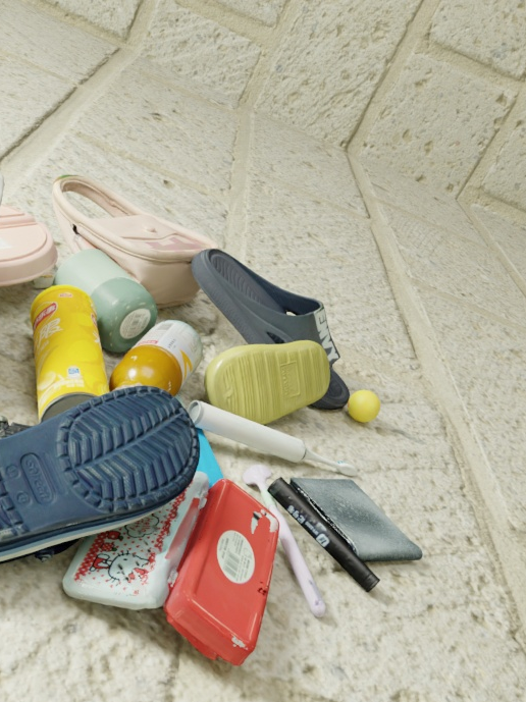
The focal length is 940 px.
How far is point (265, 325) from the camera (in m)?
1.121
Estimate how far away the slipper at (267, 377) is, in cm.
107.7
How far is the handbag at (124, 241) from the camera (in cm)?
123.9
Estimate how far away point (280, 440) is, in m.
0.981
